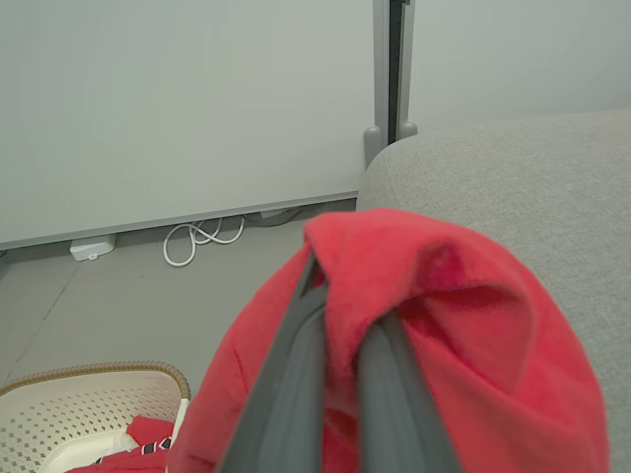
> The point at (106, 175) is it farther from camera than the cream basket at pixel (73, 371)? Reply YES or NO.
YES
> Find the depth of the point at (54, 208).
Roughly 32.0 in
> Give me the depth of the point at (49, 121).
Roughly 27.1 in
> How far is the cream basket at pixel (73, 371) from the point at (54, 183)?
Roughly 19.0 in
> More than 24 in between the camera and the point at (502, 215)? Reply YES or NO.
NO
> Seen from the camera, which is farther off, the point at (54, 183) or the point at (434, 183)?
The point at (54, 183)
